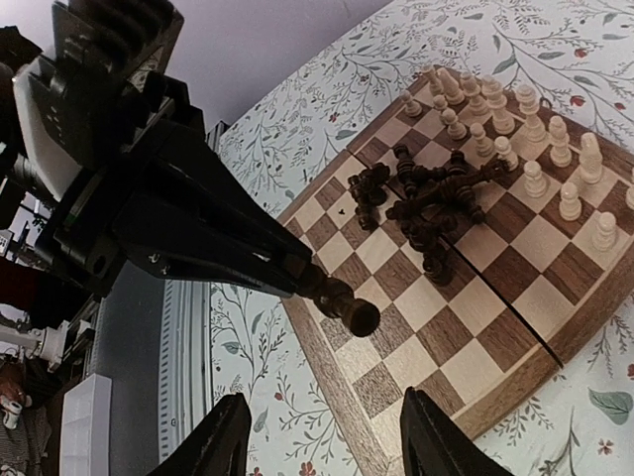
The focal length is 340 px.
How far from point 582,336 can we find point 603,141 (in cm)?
14.2

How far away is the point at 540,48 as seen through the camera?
10.73 inches

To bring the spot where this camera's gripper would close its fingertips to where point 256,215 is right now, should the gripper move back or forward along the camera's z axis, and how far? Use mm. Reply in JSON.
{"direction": "forward", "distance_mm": 43}

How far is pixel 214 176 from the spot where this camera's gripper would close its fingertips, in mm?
94

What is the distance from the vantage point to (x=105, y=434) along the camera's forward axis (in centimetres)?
45.6

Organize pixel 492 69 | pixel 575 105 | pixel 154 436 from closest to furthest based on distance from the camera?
pixel 575 105
pixel 492 69
pixel 154 436

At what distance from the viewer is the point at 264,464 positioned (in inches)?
10.38

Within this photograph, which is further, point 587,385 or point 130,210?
point 587,385

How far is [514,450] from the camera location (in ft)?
0.519

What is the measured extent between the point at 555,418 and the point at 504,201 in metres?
0.152

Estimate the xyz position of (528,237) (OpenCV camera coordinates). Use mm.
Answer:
(138, 1, 193)

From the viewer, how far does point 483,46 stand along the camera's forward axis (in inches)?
12.86

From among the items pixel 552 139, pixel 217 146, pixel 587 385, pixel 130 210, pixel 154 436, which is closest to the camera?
pixel 130 210

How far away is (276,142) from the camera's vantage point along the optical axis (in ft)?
1.666

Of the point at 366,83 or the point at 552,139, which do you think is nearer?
the point at 552,139

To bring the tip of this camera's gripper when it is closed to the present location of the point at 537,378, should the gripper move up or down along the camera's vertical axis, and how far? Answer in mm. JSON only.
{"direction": "down", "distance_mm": 29}

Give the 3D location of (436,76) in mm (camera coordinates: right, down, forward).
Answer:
(114, -153, 289)

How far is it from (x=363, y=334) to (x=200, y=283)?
392 mm

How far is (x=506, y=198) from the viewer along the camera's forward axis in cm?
21.5

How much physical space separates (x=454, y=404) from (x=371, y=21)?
59.9 cm

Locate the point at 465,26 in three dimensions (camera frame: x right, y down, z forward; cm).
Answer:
(19.5, -27.9, 36.2)

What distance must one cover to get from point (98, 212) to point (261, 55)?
636 millimetres

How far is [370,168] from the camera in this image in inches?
12.31

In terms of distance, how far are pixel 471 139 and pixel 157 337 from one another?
505mm

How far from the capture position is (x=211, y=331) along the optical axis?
1.312ft

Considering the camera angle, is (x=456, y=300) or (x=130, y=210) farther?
(x=456, y=300)

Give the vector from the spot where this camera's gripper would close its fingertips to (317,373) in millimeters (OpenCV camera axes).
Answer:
(-2, 55, 157)
